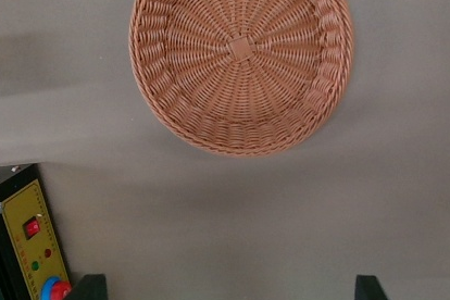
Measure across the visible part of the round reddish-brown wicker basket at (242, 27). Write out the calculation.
Physical span: about 29.1 cm
Opposite edges: (130, 41), (352, 41)
Apparent span = 352 - 130 = 222 px
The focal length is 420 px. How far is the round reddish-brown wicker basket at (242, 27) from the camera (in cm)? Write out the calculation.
Distance from the camera = focal length * physical span / apparent span = 420 * 29.1 / 222 = 55.1 cm
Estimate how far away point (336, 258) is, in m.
0.697
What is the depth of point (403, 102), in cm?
61.3
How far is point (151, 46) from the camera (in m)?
0.581
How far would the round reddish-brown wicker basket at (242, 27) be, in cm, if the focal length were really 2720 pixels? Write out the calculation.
Distance from the camera = focal length * physical span / apparent span = 2720 * 29.1 / 222 = 356.5 cm
